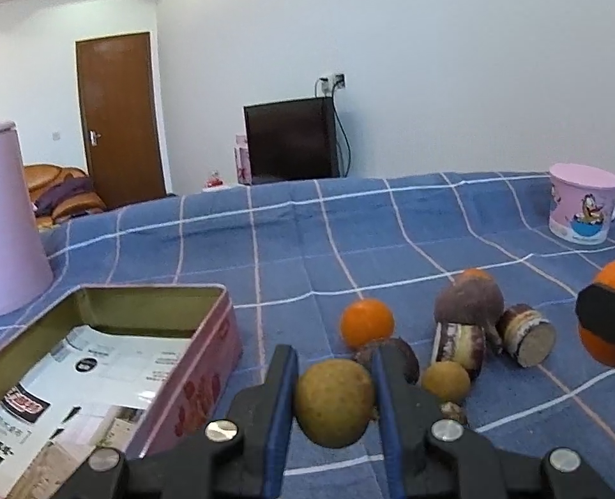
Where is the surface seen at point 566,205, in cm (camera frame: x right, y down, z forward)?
(31.7, -5.6, 40.2)

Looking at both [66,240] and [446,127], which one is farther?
[446,127]

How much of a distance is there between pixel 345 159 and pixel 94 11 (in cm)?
365.6

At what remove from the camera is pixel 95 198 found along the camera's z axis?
9.881 ft

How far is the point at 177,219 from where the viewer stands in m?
0.472

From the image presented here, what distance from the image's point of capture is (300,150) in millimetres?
1872

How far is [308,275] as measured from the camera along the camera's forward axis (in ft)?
1.254

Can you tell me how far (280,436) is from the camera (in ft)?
0.264

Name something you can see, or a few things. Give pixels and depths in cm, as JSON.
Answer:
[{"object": "dark purple fruit", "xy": [469, 302], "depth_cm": 23.5}, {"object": "round yellow-brown fruit", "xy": [334, 401], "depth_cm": 9.6}, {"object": "pink cartoon mug", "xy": [584, 203], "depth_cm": 38.1}, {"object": "open pink tin", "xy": [193, 384], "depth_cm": 19.3}, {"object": "small yellow-brown fruit", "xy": [446, 381], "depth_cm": 19.5}]

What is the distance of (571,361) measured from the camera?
0.209 m

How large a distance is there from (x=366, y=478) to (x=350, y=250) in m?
0.296

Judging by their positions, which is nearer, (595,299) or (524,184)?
(595,299)

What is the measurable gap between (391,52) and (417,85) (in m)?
0.195

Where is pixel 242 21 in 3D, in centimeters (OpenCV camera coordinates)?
(-45.6, -151.8, 226.3)

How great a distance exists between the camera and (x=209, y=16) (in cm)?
262.8

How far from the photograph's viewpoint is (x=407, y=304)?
31.5 cm

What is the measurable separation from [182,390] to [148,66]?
15.030 feet

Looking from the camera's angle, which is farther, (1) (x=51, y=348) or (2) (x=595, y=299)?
(1) (x=51, y=348)
